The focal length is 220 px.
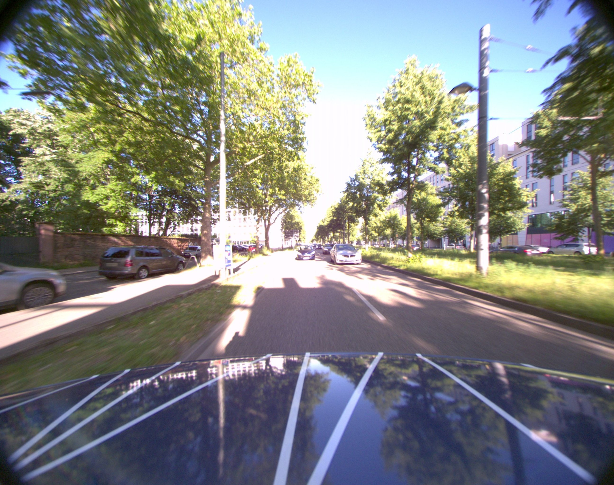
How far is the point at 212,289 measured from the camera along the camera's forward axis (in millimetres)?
6591

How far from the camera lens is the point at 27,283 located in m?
4.98

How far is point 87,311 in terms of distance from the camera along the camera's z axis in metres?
4.91

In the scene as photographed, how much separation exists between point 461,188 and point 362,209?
32.7 feet

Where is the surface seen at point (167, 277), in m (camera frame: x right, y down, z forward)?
(-7.13, 1.66, 10.93)

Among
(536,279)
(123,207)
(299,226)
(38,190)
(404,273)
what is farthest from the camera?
(299,226)

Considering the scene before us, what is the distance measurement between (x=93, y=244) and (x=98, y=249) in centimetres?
55

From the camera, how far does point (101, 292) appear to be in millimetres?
7920

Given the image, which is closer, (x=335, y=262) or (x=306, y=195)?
(x=335, y=262)

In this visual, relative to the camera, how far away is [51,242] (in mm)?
14550

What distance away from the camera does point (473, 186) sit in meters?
21.2

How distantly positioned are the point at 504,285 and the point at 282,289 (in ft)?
23.2

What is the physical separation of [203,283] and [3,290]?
4311 millimetres

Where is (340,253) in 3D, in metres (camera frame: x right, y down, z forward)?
(2.34, 0.66, 15.72)

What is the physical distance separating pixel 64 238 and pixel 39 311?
1493 centimetres

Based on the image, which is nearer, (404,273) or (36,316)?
(36,316)

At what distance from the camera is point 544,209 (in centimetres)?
3863

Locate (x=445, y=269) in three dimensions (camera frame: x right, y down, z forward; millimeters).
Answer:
(6943, 1249, 10904)

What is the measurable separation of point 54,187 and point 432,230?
210 feet

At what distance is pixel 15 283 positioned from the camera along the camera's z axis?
481cm

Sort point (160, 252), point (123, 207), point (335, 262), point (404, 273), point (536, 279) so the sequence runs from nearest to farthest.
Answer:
1. point (536, 279)
2. point (404, 273)
3. point (160, 252)
4. point (335, 262)
5. point (123, 207)

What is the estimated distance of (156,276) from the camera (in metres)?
12.3

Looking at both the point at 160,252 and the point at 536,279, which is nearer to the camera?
the point at 536,279
